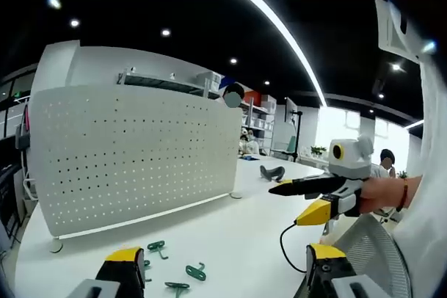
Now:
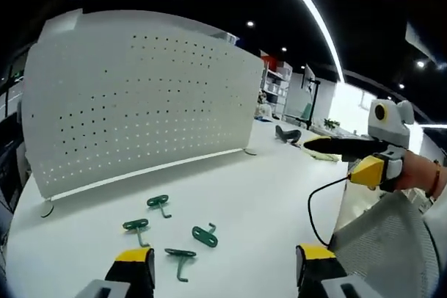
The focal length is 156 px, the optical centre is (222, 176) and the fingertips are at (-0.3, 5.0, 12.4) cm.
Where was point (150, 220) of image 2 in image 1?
[151, 261]
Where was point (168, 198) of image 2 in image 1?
[164, 243]
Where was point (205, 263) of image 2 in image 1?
[197, 294]
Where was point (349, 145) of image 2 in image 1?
[311, 185]
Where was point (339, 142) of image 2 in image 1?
[301, 184]
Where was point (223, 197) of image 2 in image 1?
[211, 240]
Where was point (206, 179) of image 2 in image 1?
[197, 225]
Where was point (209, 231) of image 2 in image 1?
[199, 269]
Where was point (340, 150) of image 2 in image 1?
[304, 190]
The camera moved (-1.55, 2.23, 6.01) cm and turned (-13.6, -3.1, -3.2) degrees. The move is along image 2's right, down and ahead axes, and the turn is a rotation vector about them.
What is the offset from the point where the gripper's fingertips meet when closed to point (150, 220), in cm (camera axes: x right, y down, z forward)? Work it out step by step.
Same point in image 1: (151, 261)
Lens distortion: too large to triangulate
Depth by eye ≈ 24.4 cm
Right of the camera ≈ -12.7 cm
Down from the camera ≈ 7.8 cm
Offset = (right, down, depth) - fingertips = (-12.7, 7.8, 24.4) - (-0.3, 5.0, 12.4) = (-12.4, 2.8, 12.0) cm
Is that point where the fingertips would close? no
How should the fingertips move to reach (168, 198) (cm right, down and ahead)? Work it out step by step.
Same point in image 1: (164, 243)
Lens distortion: too large to triangulate
Depth by eye ≈ 28.6 cm
Right of the camera ≈ -10.5 cm
Down from the camera ≈ 4.3 cm
Offset = (right, down, depth) - fingertips = (-10.5, 4.3, 28.6) - (-0.3, 5.0, 12.4) = (-10.2, -0.7, 16.2) cm
Is that point where the fingertips would close? no
